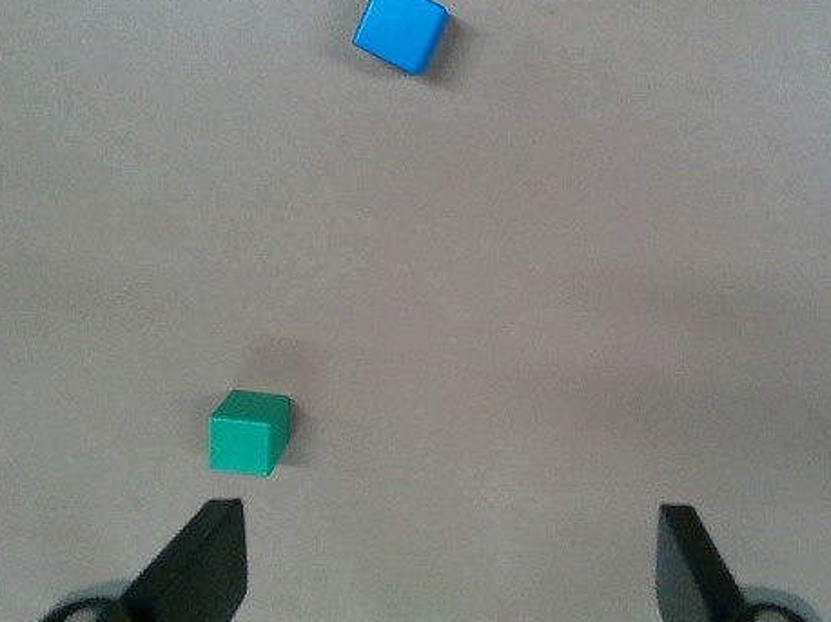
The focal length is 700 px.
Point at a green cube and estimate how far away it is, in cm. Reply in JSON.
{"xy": [249, 434], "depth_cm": 55.5}
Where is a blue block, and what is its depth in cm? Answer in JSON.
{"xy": [401, 26], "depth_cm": 47.3}
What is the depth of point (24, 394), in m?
0.596
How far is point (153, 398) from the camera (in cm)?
59.8
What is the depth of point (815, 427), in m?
0.607
